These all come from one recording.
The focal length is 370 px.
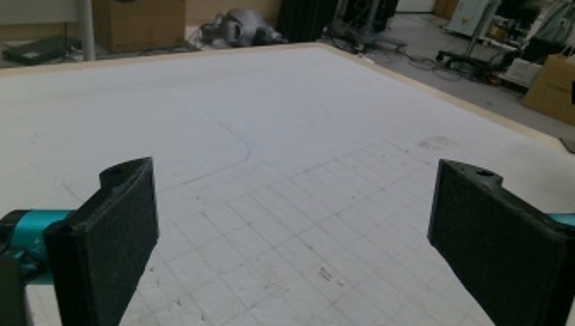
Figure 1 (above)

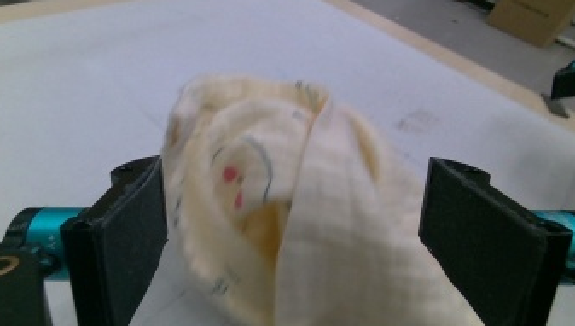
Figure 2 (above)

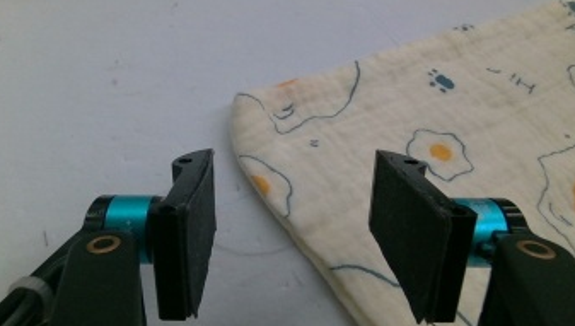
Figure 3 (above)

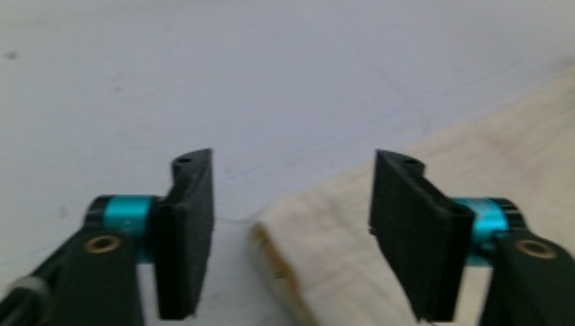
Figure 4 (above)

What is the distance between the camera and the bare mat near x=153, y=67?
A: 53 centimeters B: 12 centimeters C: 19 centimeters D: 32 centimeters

C

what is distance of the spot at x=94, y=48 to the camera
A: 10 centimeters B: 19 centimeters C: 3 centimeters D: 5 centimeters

B

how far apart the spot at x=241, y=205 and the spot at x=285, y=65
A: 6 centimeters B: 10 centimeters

B

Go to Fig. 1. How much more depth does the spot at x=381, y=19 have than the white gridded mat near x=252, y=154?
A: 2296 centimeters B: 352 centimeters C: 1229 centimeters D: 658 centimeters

B

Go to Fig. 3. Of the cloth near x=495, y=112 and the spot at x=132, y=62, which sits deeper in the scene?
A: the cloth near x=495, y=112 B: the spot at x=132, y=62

A

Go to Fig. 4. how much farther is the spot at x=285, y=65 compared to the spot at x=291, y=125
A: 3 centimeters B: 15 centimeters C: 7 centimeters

A

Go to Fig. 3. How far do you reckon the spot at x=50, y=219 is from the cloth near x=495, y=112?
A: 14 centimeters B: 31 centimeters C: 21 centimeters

C

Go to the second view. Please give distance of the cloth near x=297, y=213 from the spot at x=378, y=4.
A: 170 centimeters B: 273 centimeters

B

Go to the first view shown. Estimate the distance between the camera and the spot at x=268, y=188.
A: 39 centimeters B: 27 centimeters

B

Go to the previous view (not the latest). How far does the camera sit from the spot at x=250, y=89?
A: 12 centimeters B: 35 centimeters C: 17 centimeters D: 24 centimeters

C

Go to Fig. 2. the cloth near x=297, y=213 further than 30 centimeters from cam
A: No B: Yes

A

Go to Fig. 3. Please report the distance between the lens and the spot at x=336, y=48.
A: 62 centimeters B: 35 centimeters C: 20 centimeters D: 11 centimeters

C

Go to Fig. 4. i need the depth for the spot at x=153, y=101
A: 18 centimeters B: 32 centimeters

A

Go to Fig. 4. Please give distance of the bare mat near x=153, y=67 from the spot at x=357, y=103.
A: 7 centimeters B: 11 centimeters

B

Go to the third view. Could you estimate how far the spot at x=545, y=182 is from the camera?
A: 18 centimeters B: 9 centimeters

A

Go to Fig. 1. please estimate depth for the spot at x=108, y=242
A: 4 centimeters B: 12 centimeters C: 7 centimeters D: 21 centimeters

C

